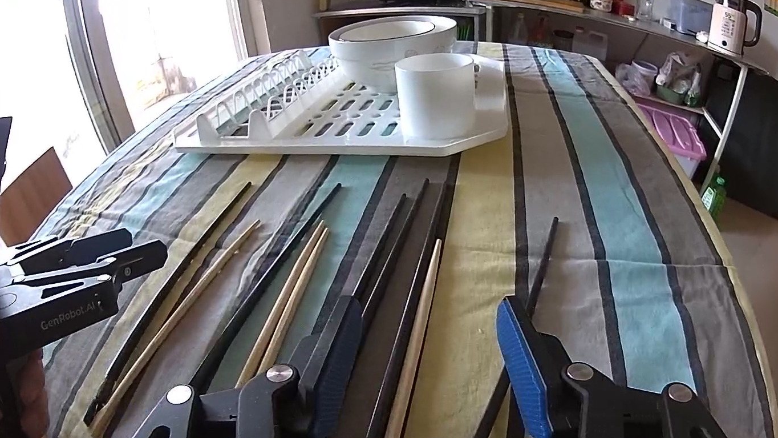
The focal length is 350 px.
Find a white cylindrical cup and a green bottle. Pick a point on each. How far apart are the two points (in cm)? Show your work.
White cylindrical cup: pixel (436, 85), depth ~ 26.2 cm
Green bottle: pixel (714, 196), depth ~ 105.9 cm
Gap in the image plane ~ 115.7 cm
Depth gap = 105.9 - 26.2 = 79.7 cm
Total distance = sqrt(gap in the image plane**2 + depth gap**2) = sqrt(115.7**2 + 79.7**2) = 140.5 cm
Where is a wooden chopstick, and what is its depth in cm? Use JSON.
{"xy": [207, 276], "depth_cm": 19.6}
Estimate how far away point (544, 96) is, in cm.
39.7
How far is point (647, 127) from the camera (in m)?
0.339
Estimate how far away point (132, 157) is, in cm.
35.3
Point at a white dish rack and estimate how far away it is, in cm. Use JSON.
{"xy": [293, 105], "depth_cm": 35.4}
